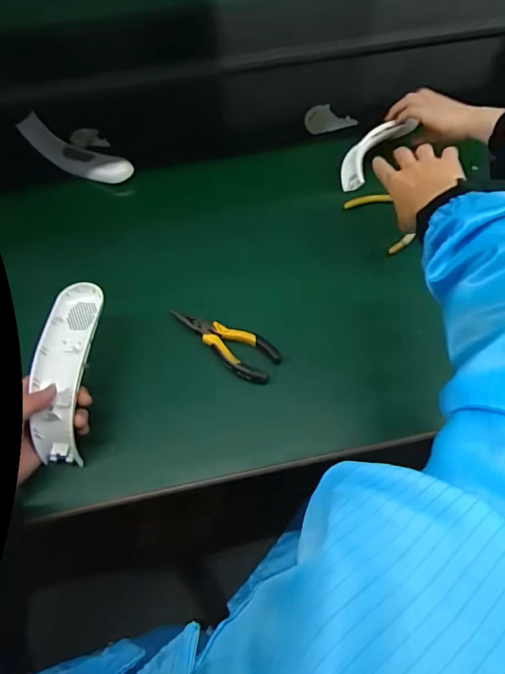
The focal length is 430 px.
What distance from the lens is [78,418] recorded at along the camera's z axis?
1.441 feet

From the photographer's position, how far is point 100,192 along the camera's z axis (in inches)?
28.62

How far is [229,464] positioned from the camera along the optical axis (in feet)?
1.52

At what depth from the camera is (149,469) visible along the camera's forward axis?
0.46m

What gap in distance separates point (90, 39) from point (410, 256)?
3.253ft

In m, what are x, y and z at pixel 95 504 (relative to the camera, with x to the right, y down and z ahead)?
(-0.161, 0.172, 0.444)

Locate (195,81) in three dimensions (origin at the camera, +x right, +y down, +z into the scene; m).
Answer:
(-0.118, -0.535, 0.908)

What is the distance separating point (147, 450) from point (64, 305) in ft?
0.62

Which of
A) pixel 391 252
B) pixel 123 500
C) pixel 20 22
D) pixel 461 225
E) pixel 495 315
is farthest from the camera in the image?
pixel 20 22

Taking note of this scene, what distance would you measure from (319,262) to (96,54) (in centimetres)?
88.8

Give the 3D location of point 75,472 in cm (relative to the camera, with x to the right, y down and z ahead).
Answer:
(-18.8, 14.4, 46.2)

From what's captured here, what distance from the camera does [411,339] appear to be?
0.53m

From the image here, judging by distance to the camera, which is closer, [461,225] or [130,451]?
[461,225]

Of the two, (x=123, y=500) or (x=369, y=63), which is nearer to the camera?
(x=123, y=500)

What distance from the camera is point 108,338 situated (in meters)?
0.55

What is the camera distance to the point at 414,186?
49.3 centimetres

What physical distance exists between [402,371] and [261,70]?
29.16 inches

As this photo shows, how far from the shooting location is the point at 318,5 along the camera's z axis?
1.09 m

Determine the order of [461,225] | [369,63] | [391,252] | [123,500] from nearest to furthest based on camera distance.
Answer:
[461,225], [123,500], [391,252], [369,63]

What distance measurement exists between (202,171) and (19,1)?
0.80 m

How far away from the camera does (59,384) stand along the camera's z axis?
0.46 meters

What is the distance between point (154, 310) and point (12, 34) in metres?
0.95

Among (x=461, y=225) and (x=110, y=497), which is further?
(x=110, y=497)
